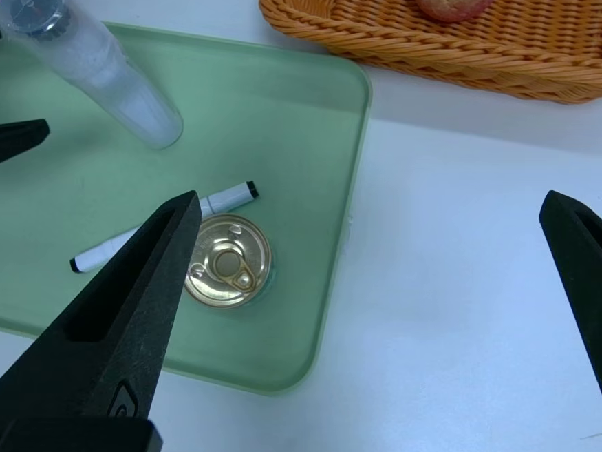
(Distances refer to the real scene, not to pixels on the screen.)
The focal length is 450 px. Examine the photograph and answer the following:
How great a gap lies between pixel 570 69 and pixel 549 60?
1.4cm

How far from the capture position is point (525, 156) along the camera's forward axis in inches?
13.44

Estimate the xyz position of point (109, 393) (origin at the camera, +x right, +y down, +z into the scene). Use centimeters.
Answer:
(-3.0, 2.6, 7.1)

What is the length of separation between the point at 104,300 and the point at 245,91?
323 mm

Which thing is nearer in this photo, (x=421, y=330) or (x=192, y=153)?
(x=421, y=330)

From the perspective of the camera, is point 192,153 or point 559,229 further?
point 192,153

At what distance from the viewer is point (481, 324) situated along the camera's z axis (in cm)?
31.6

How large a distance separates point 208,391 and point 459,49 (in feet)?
0.955

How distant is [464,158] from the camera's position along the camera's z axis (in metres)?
0.347

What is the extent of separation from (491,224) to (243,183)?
0.193 m

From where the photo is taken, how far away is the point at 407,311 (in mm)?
325

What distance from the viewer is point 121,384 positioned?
75mm

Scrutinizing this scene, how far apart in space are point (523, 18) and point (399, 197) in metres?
0.184

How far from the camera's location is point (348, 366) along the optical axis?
32.2 cm

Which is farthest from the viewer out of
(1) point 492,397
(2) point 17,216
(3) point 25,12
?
(2) point 17,216

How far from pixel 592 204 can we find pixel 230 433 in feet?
1.047

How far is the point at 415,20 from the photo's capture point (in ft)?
1.199

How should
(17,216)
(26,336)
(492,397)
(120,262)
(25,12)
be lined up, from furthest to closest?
(17,216) → (26,336) → (492,397) → (25,12) → (120,262)

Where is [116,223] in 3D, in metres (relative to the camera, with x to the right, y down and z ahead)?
(-0.147, -0.002, 0.368)

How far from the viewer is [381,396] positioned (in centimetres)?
31.4

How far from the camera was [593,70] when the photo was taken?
10.18 inches

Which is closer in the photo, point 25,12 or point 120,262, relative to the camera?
point 120,262

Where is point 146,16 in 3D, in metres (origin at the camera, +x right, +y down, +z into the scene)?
(-0.139, -0.190, 0.413)
